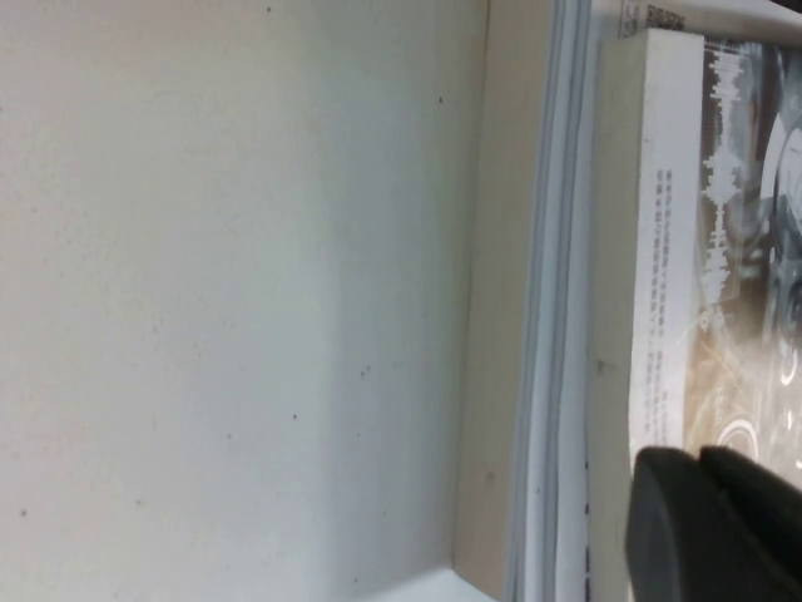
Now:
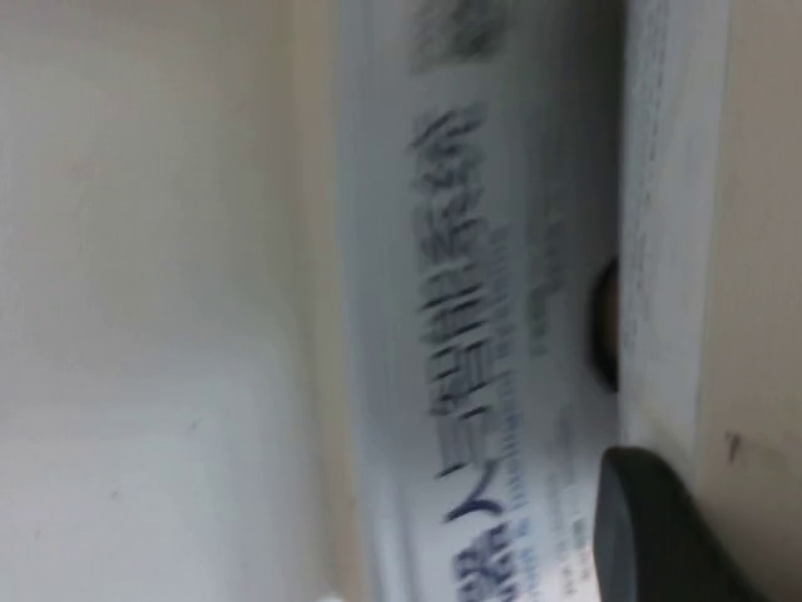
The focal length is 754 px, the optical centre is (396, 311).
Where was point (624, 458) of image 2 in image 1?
on the gripper
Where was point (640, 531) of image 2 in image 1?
on the gripper
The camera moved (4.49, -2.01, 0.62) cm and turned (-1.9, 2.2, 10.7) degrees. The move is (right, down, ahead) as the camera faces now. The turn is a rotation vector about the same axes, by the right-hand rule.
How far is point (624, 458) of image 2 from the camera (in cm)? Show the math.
Same point in image 1: it moves with the camera, so can't triangulate
Depth by eye ~ 10.6 cm
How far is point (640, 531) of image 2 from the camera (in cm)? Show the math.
Same point in image 1: it moves with the camera, so can't triangulate
Depth by eye ~ 8.7 cm
